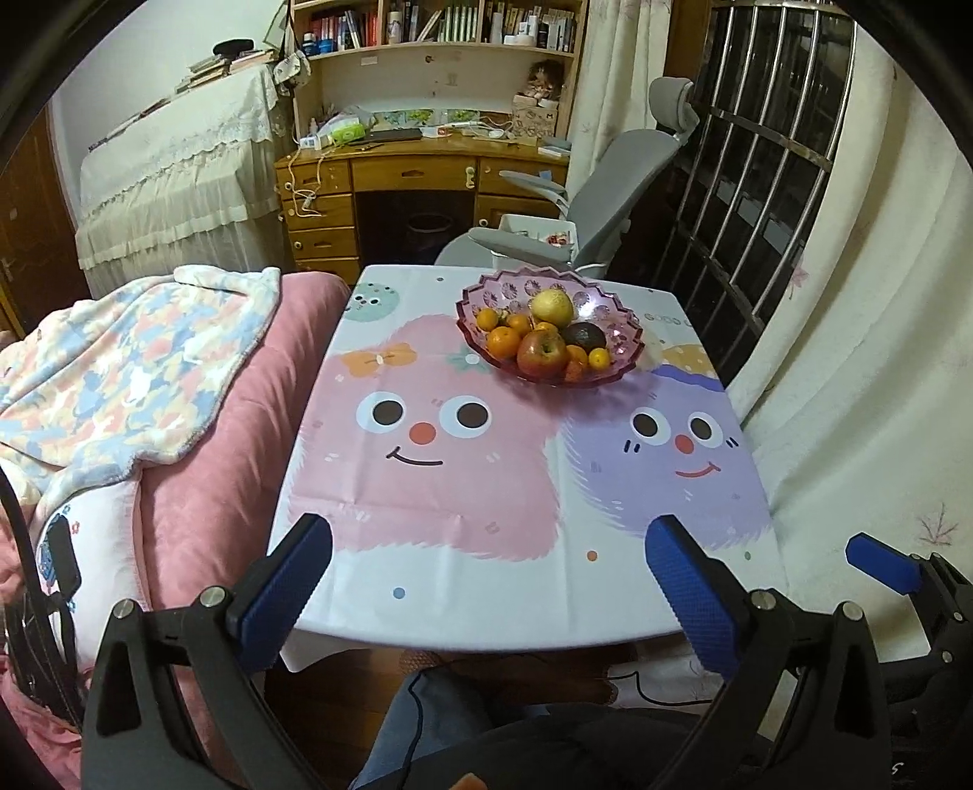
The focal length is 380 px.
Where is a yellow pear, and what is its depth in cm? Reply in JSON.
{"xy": [552, 305], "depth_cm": 53.7}
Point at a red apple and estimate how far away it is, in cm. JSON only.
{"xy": [542, 353], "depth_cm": 45.8}
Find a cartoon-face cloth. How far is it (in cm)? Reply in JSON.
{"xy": [426, 487], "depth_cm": 42.5}
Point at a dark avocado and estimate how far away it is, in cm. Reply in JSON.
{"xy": [584, 335], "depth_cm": 51.7}
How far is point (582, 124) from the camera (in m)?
0.917
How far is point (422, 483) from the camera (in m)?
0.428
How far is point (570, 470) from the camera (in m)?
0.450
